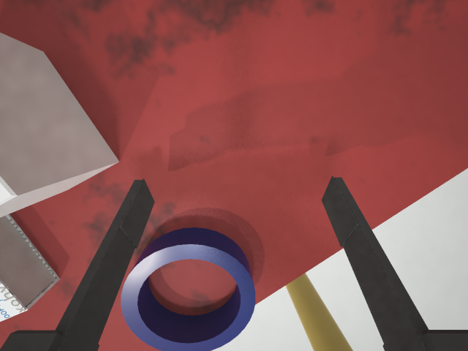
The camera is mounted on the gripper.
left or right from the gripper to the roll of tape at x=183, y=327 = left
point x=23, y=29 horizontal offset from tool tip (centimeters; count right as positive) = -13.1
